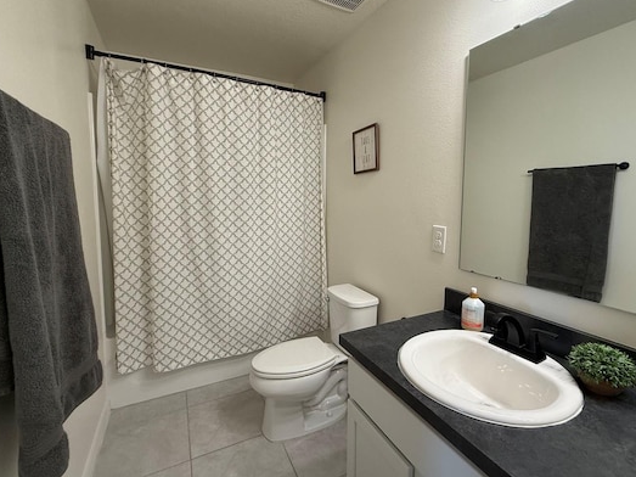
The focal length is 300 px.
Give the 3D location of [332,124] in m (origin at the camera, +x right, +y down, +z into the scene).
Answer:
(0.11, -0.81, 2.12)

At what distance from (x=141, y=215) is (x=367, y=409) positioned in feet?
5.36

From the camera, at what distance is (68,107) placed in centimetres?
142

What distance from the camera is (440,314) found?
1.24 meters

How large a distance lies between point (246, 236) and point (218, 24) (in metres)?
1.27

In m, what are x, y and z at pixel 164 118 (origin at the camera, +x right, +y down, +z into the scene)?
(-0.86, -0.69, 1.80)

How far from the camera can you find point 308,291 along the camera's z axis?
2309 millimetres

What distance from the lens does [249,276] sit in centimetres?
212

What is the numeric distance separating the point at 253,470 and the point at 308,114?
209cm

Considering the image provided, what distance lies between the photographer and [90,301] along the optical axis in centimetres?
113

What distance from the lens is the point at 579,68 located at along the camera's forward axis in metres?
0.81

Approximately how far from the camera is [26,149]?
79 cm

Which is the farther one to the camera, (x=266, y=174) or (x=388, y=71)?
(x=266, y=174)

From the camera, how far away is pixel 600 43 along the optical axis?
0.76 metres

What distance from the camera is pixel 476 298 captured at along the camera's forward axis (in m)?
1.05

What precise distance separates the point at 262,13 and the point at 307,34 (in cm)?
31

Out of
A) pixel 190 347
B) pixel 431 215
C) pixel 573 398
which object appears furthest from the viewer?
pixel 190 347

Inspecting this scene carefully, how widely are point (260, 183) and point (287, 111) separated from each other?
53 cm

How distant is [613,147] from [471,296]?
609mm

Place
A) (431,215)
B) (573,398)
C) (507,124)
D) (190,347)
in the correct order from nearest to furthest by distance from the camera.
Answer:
(573,398), (507,124), (431,215), (190,347)

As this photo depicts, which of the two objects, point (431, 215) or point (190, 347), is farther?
point (190, 347)

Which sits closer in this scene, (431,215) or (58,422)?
(58,422)

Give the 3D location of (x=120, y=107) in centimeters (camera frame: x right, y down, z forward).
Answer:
(-109, -74, 179)
